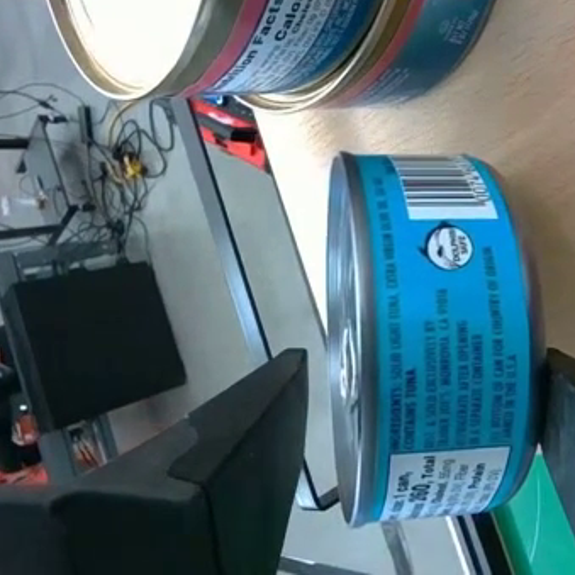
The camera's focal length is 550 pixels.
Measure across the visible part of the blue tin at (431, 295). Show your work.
Actual size ~ 7.0 cm
Opposite edges: (421, 156), (447, 515)
Size in the image = sqrt((447 - 421)**2 + (515 - 156)**2) = 360 px
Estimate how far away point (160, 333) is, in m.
2.399
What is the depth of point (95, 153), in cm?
270.0
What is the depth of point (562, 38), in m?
0.133
